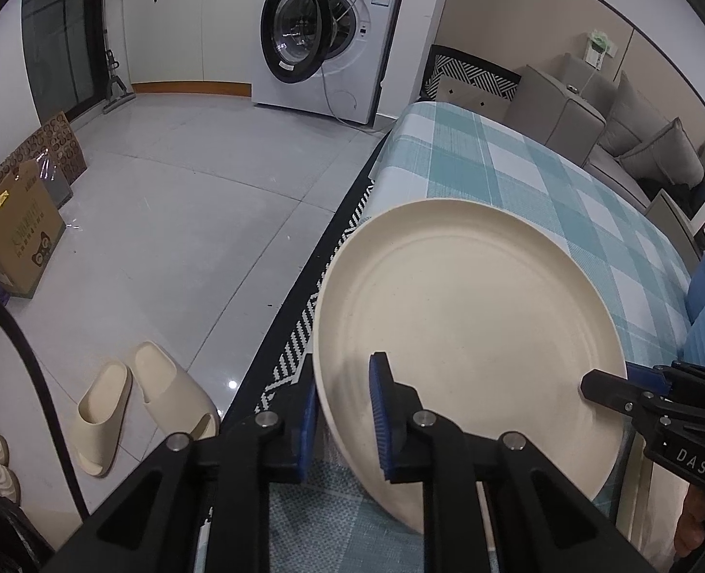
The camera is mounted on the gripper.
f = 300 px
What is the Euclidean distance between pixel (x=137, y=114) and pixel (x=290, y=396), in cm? approx. 193.3 cm
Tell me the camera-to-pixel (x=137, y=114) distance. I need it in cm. approx. 116.1 cm
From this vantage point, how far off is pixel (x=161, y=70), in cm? approx. 120.0 cm
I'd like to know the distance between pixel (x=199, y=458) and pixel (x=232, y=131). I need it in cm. approx. 133.1 cm
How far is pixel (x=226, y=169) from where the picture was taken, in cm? approx. 92.3 cm
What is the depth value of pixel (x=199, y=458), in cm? approx. 6.3 cm
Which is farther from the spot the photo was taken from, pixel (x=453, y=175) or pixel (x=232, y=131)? pixel (x=232, y=131)
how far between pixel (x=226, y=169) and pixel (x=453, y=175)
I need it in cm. approx. 91.5 cm
